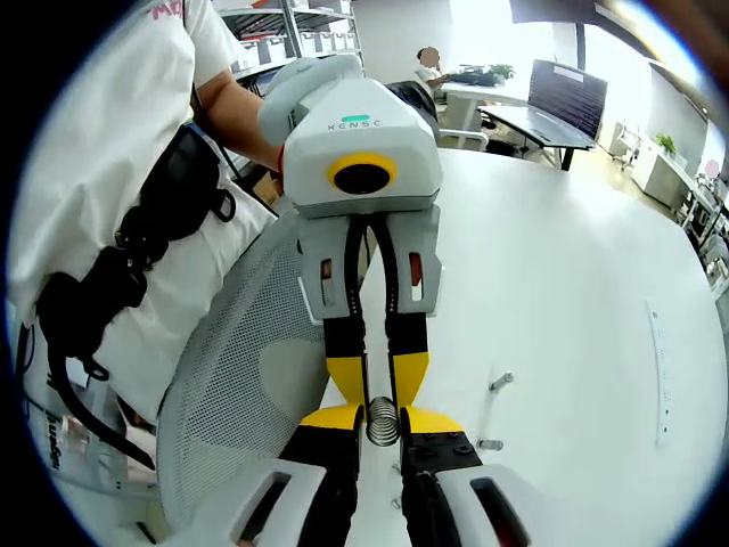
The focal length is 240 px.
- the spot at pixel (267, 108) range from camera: 74 mm
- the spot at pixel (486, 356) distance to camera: 283 mm
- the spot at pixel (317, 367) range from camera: 327 mm
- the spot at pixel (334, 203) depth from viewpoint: 112 mm
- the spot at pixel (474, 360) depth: 283 mm
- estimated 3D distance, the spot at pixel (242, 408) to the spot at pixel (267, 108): 296 mm
